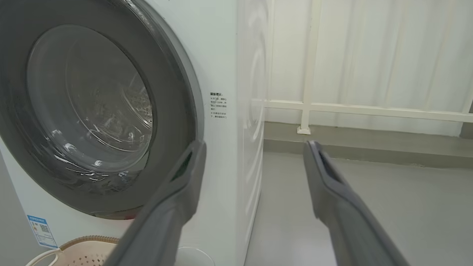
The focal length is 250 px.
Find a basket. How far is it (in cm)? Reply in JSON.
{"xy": [80, 255], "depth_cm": 55.0}
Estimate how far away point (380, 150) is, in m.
1.149
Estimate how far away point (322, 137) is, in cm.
124.6
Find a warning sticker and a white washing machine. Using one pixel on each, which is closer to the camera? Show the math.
Warning sticker: at (217, 99), depth ≈ 42.0 cm
White washing machine: at (112, 15), depth ≈ 38.1 cm
Comparison: 38.1 < 42.0
Closer to the camera: white washing machine
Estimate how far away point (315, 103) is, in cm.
121.2
